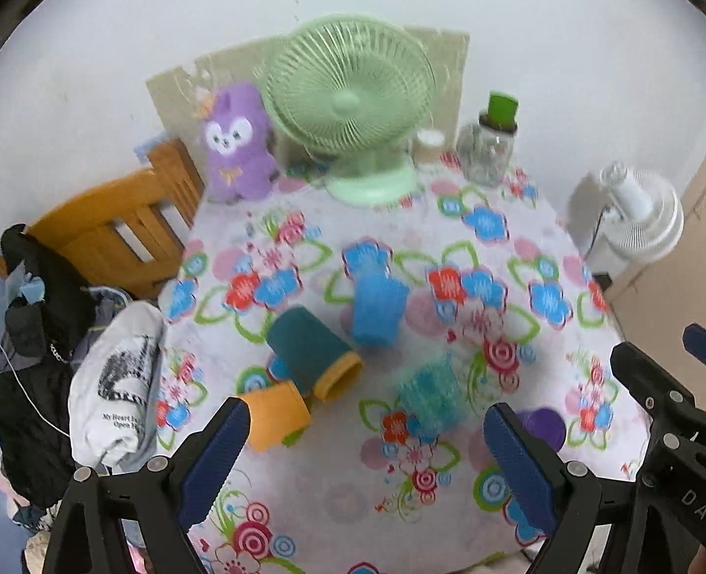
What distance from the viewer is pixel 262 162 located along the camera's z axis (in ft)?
1.643

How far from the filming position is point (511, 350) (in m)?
0.354

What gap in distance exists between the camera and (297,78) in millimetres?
296

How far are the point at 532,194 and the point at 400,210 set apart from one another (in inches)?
11.60

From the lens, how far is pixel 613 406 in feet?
0.942

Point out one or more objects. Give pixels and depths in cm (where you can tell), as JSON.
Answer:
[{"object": "orange cup", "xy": [276, 414], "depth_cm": 28.2}, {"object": "floral cloth", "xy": [313, 490], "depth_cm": 28.0}, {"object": "purple plush toy", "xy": [236, 142], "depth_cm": 45.8}, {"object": "blue cup", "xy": [378, 309], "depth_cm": 33.8}, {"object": "green fan", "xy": [350, 95], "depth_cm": 30.8}, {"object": "clear teal cup", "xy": [431, 395]}]

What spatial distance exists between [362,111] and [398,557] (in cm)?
51.8

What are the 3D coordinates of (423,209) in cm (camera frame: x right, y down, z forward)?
(12.0, -13.6, 50.4)

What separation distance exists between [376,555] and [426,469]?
118mm

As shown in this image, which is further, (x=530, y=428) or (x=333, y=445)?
(x=333, y=445)

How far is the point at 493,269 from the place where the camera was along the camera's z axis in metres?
0.426

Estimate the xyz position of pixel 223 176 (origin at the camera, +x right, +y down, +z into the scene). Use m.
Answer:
(-0.238, -0.206, 0.497)

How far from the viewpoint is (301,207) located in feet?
1.720

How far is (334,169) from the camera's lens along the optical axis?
1.780 feet

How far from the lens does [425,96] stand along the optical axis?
0.322 m

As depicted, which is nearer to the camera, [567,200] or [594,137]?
[594,137]

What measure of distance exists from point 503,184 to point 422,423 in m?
0.498

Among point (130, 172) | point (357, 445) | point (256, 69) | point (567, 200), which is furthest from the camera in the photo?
point (567, 200)
